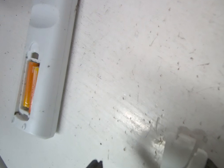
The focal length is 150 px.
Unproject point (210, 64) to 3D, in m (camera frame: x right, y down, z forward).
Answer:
(0.062, -0.012, 0.083)

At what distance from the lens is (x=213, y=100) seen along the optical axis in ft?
0.27

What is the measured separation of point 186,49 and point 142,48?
0.03 metres

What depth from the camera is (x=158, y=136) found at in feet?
0.35

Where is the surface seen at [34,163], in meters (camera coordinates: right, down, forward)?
(-0.083, 0.084, 0.199)

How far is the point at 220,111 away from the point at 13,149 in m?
0.24

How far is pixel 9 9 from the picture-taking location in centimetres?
23.9

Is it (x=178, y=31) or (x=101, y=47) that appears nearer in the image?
(x=178, y=31)

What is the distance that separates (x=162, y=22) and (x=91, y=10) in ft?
0.25

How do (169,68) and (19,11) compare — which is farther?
(19,11)

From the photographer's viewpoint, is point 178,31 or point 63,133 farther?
point 63,133

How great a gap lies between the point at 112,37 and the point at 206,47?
0.08 m

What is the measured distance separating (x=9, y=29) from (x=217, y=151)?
272 mm

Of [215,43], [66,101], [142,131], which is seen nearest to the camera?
[215,43]

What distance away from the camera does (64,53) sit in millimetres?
159

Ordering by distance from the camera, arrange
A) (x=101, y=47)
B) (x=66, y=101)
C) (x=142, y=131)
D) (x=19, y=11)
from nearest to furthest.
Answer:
(x=142, y=131), (x=101, y=47), (x=66, y=101), (x=19, y=11)

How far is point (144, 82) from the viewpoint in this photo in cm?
11.2

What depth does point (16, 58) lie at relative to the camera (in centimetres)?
22.6

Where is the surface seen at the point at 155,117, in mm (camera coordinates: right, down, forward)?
(32, 23, 107)

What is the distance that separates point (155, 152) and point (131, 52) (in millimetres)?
74

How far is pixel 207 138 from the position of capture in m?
0.09

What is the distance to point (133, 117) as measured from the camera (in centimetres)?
11.8

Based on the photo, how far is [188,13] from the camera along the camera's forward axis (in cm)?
9.1
